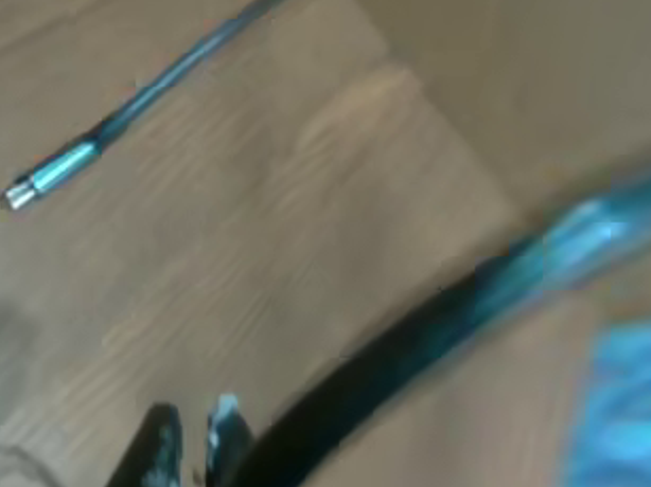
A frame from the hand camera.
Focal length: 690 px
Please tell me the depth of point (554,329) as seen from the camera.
84.8 cm
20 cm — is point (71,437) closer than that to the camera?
No
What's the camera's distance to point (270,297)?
56.6 cm
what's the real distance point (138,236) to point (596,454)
87.3 cm
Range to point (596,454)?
111.6 cm
